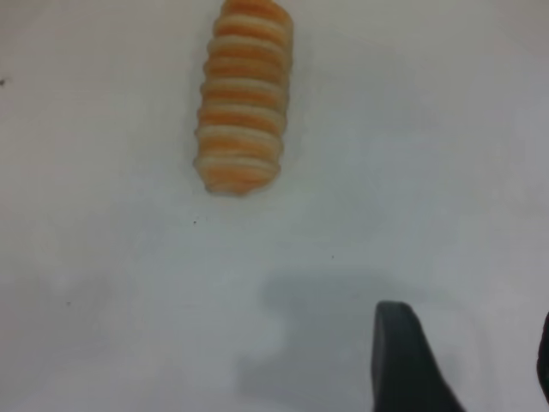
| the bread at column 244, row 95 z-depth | 36 cm |
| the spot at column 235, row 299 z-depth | 38 cm |
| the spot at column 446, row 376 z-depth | 38 cm |
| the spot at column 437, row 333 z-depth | 39 cm |
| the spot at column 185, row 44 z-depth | 41 cm |
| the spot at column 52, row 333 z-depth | 37 cm |
